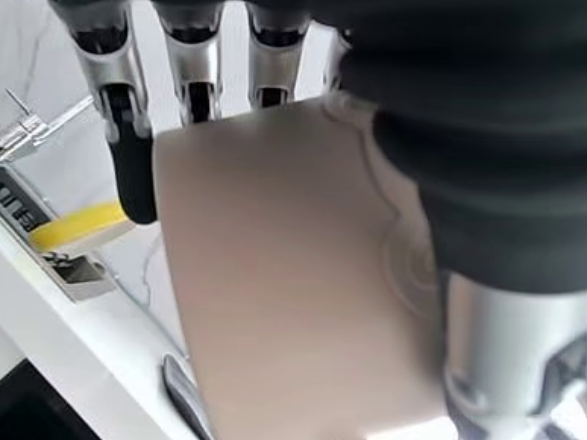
(1) How far from the camera would you say point (314, 222) is?
a: 23.5 inches
b: 4.0 inches
c: 7.3 inches
d: 13.1 inches
Solution: b
(2) Compute the depth of point (266, 84) in camera coordinates.
a: 25.5 inches
b: 5.8 inches
c: 12.1 inches
Solution: b
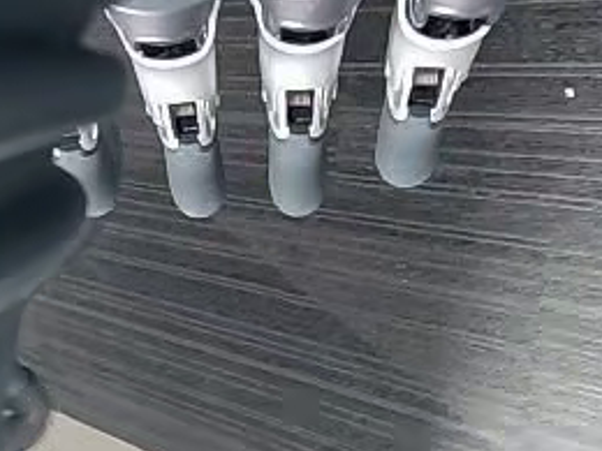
(3) How far from the camera would you say point (355, 274) is?
a: 51.3 inches
b: 35.7 inches
Solution: b
(4) Compute the depth of point (283, 176) in camera coordinates.
a: 12.0 inches
b: 3.3 inches
c: 5.0 inches
d: 7.8 inches
Solution: d
